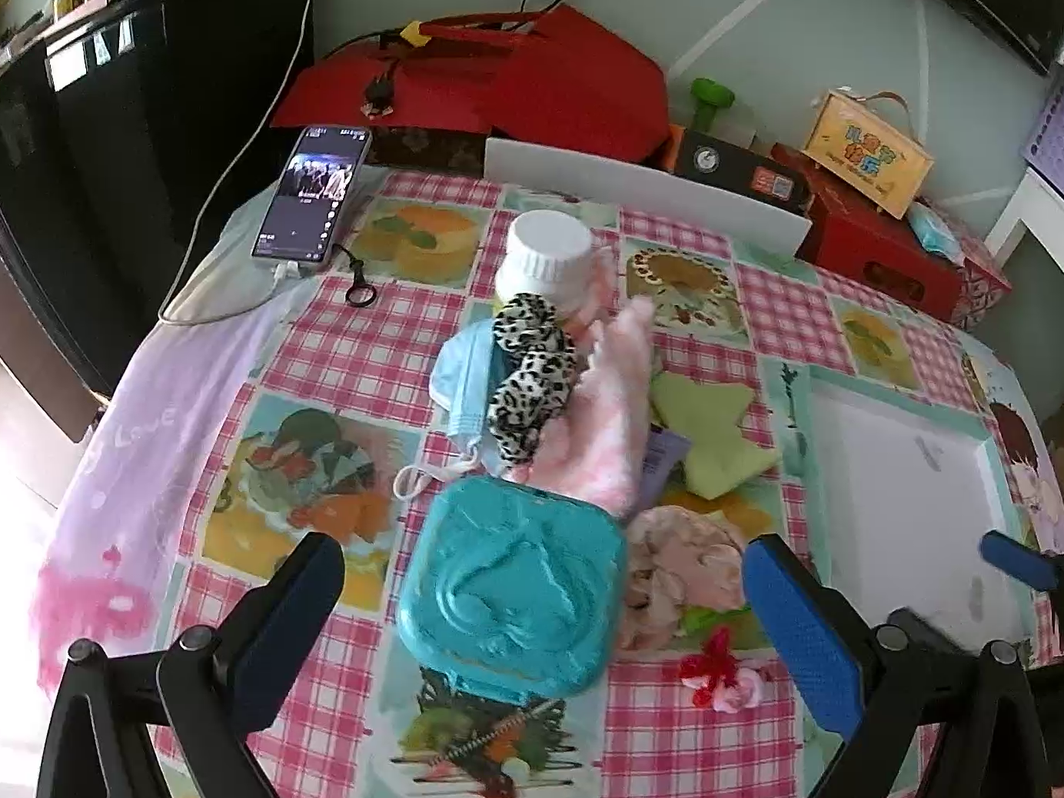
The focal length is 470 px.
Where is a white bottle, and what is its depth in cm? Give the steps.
Position in the image: (548, 261)
Edge pixels: (506, 254), (591, 269)
Size in pixels = √((591 - 506)² + (269 - 254)²) = 86 px
Actual size ≈ 5.0 cm
Depth = focal length · actual size / size in pixels = 470 · 5.0 / 86 = 27.3 cm
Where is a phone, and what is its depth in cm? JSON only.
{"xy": [321, 167], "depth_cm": 37.0}
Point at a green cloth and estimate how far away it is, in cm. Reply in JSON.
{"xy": [706, 413], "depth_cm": 31.3}
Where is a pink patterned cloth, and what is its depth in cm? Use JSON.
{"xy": [590, 451], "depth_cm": 25.3}
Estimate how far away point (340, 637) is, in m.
0.21
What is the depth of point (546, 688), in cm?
14.6
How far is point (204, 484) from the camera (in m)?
0.23
